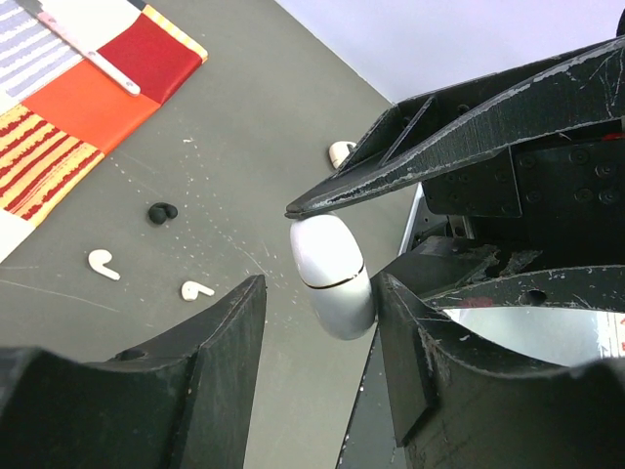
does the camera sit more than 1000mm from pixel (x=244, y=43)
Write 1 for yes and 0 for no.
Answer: 0
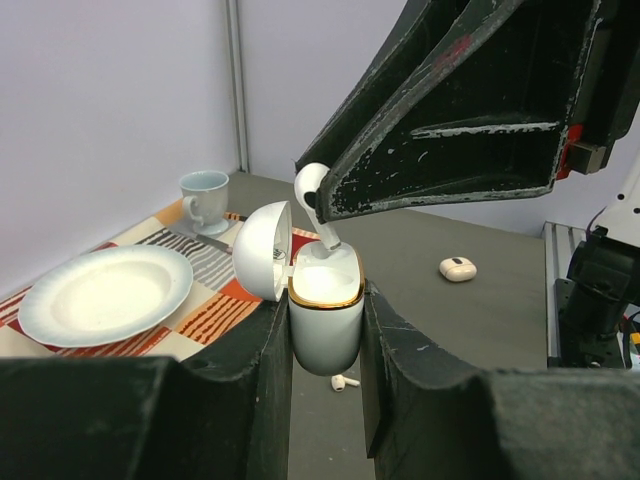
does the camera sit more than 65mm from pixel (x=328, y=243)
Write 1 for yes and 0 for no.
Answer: 1
